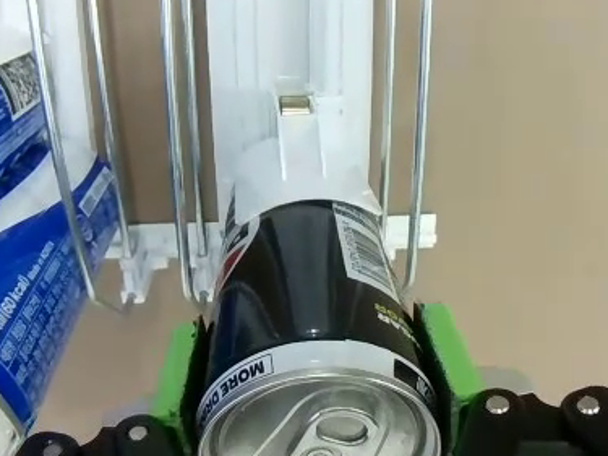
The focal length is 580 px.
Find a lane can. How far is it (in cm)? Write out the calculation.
Location: (316, 430)
Edges: (208, 371), (418, 359)
Size in pixels = √((418 - 208)² + (371 - 359)²) = 210 px
True size ≈ 4.4 cm
Depth = focal length · true size / size in pixels = 580 · 4.4 / 210 = 12.2 cm
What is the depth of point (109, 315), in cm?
27.2
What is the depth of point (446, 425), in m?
0.110
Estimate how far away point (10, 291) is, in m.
0.139
